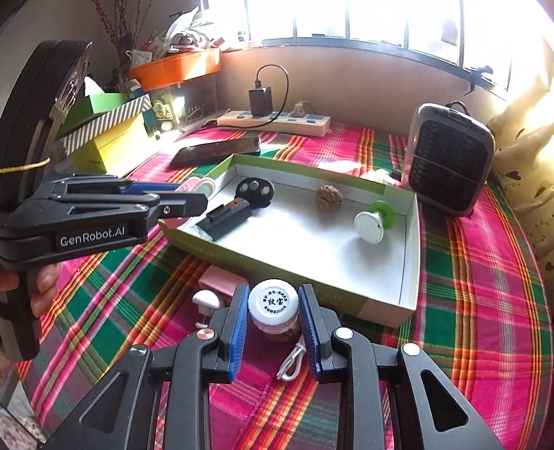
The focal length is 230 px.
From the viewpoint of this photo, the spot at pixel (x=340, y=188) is 260 mm away.
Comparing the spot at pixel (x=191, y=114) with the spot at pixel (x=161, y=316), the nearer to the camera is the spot at pixel (x=161, y=316).
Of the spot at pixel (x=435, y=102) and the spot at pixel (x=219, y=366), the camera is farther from the spot at pixel (x=435, y=102).
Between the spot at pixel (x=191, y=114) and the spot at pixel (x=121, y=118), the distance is 236 mm.
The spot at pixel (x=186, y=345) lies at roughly 69 mm from the camera.
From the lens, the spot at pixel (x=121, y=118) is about 362 mm away.
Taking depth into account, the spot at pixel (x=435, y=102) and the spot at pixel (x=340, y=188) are 392 mm apart.
